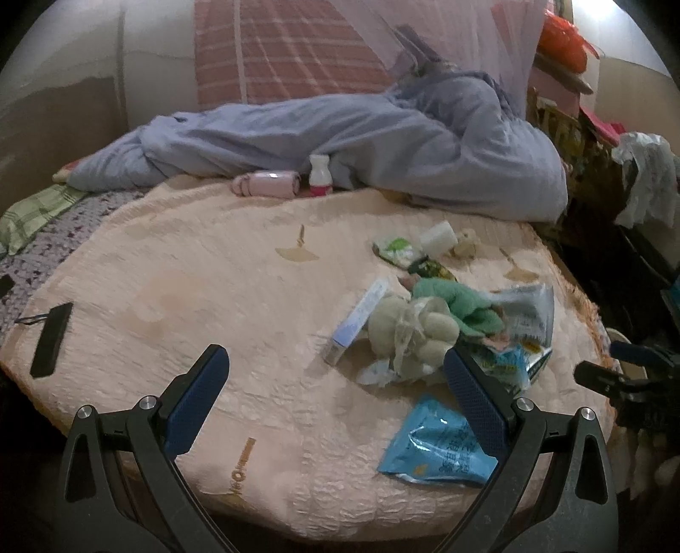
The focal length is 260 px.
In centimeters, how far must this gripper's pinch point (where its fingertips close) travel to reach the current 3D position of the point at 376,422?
13.4

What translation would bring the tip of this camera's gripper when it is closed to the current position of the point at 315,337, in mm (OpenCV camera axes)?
(-24, 34, 162)

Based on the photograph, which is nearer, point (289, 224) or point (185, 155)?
point (289, 224)

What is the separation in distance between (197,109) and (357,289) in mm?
1653

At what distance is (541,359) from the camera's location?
0.661 ft

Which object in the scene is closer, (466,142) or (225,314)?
(225,314)

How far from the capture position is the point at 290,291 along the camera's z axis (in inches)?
13.95

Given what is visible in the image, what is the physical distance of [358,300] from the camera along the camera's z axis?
0.342m

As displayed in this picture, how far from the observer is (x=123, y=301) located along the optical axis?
305mm

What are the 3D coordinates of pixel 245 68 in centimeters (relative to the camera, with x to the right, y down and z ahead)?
(-50.0, -115.0, 103.8)

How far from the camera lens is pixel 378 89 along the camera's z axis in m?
1.192

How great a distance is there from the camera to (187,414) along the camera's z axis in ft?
0.228

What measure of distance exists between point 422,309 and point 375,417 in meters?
0.111

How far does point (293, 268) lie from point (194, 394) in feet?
1.056

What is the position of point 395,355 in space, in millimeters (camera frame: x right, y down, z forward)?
(57, 75, 237)

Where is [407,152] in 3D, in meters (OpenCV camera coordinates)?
(0.134, -0.235, 0.440)

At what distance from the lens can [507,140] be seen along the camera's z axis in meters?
0.366

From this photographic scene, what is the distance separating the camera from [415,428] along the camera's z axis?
18.4 centimetres

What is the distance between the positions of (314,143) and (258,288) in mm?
335

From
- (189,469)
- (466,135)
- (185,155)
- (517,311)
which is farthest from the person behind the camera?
(185,155)

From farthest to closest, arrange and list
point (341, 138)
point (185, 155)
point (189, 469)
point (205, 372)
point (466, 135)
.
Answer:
point (185, 155), point (341, 138), point (466, 135), point (189, 469), point (205, 372)

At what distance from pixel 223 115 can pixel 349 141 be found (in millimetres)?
454

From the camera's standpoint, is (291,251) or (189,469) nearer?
(189,469)

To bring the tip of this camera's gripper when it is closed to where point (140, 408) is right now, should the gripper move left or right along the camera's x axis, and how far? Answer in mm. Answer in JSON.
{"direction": "left", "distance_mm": 63}

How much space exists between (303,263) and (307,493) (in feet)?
1.031

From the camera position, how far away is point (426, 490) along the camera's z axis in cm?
15.4

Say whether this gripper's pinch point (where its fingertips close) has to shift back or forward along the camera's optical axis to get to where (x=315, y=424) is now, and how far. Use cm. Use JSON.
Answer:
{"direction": "forward", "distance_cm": 8.1}
